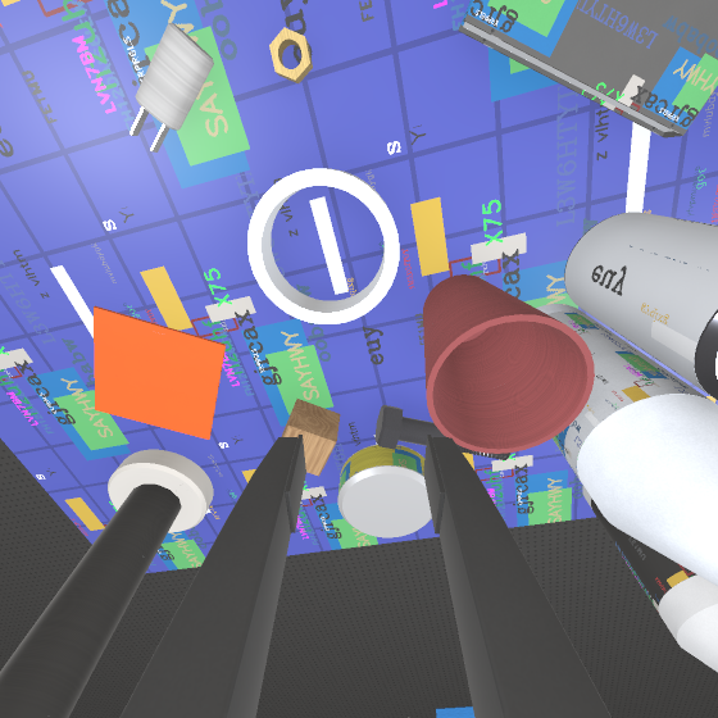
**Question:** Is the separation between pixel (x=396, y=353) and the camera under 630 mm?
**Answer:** Yes

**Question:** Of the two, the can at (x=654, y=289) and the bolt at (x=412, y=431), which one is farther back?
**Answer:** The bolt

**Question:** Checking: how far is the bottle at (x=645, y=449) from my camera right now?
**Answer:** Around 144 mm

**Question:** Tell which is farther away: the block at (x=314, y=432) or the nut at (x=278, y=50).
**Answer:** The block

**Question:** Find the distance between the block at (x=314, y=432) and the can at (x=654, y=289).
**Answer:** Around 218 mm

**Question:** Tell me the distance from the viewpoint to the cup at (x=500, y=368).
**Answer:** Around 232 mm

